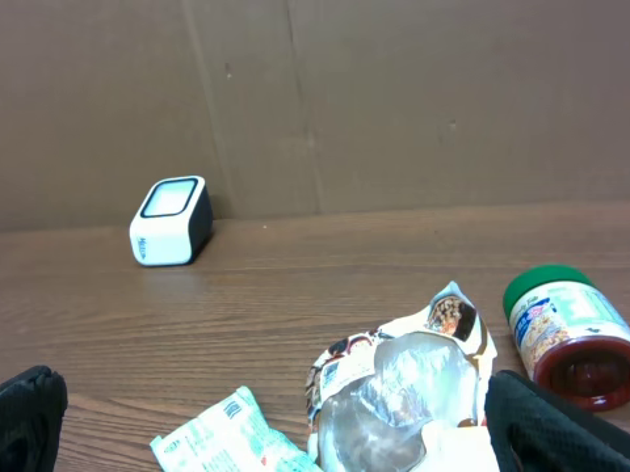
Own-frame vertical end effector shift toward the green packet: down
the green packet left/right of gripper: left
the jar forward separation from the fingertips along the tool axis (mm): 131
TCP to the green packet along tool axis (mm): 126
